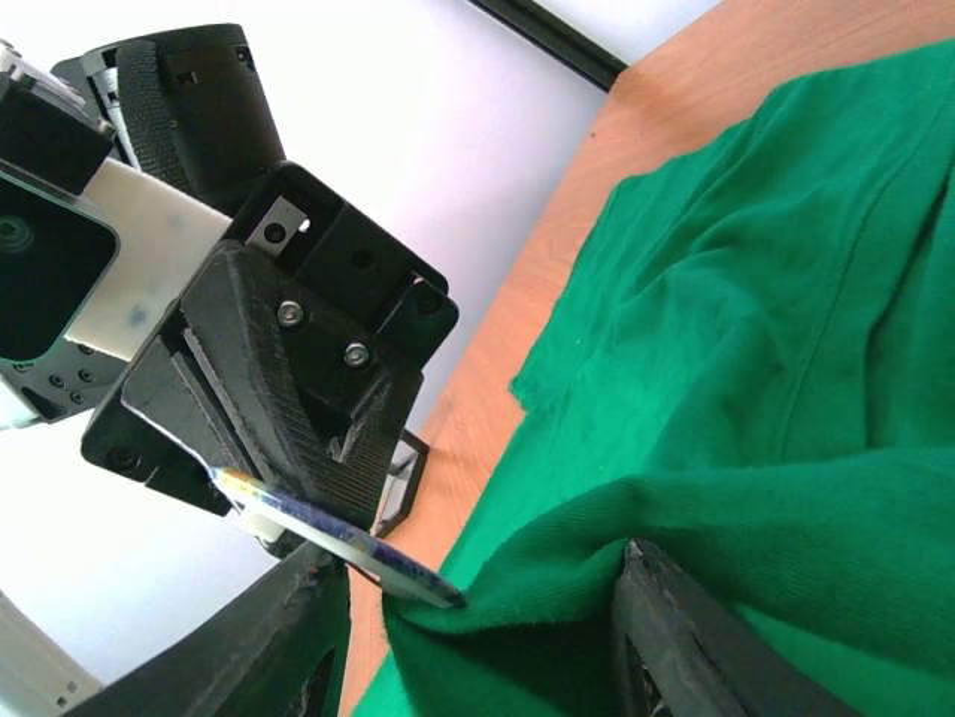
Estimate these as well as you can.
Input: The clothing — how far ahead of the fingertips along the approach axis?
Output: about 12 centimeters
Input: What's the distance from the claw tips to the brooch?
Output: about 3 centimeters
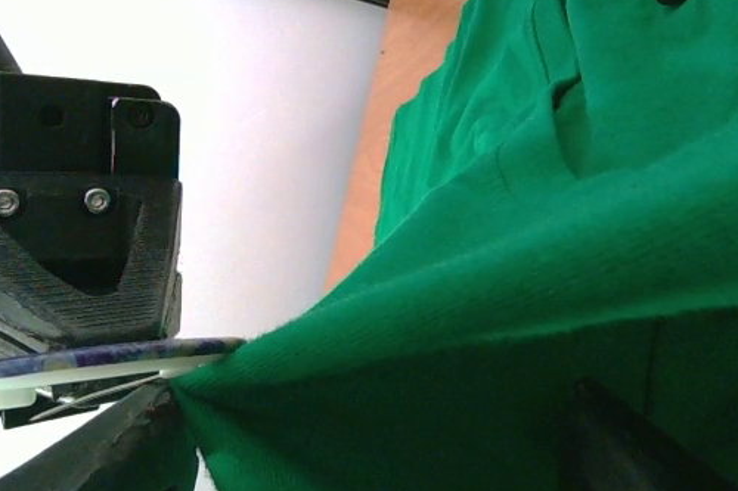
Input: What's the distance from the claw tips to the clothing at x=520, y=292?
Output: about 4 centimeters
